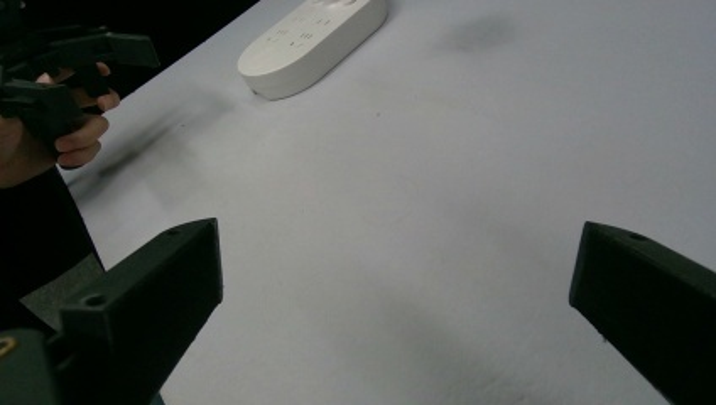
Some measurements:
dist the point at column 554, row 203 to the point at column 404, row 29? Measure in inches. roughly 9.7 in
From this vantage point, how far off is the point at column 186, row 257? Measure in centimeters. roughly 7.9 cm
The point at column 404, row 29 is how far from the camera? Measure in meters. roughly 0.359 m
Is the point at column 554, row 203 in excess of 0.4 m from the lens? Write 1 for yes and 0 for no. 0
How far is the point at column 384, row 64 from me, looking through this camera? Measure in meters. roughly 0.333 m
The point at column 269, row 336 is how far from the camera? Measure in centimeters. roughly 20.1 cm
